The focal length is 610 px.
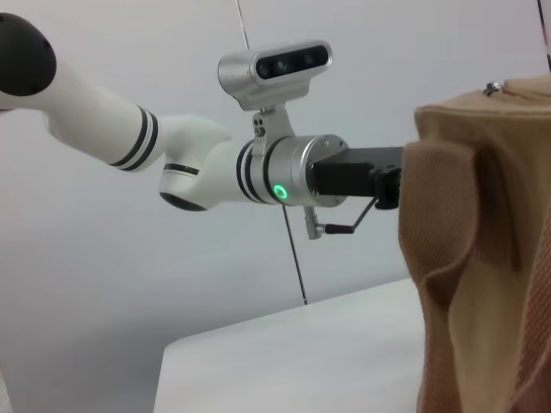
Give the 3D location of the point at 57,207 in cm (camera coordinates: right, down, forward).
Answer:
(-26.9, 0.1, 77.0)

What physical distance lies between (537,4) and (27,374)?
2.664 feet

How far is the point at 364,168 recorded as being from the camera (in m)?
0.43

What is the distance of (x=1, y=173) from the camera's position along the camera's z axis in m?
0.76

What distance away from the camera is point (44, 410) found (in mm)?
793

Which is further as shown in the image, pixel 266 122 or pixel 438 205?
pixel 266 122

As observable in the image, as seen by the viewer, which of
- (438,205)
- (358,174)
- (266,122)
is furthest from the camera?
(266,122)

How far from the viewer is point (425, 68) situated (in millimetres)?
800

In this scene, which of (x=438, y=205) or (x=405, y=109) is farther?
(x=405, y=109)

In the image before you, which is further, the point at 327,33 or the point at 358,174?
the point at 327,33

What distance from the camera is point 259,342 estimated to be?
2.304ft

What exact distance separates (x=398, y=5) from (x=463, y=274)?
1.893 feet

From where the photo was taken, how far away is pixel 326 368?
587 millimetres

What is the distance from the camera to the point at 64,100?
48.1cm

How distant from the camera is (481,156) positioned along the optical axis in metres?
0.28

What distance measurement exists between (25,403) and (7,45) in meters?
0.52

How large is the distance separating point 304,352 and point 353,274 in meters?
0.20

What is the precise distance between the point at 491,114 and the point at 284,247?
0.56 meters

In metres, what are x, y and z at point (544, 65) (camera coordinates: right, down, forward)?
(0.360, -0.189, 0.817)

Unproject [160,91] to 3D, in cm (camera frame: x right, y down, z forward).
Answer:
(-14.3, -14.3, 76.7)

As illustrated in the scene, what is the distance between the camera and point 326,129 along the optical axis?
79.5 cm

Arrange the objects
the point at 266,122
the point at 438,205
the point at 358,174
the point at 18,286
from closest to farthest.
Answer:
the point at 438,205, the point at 358,174, the point at 266,122, the point at 18,286

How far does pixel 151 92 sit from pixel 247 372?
36.2 cm
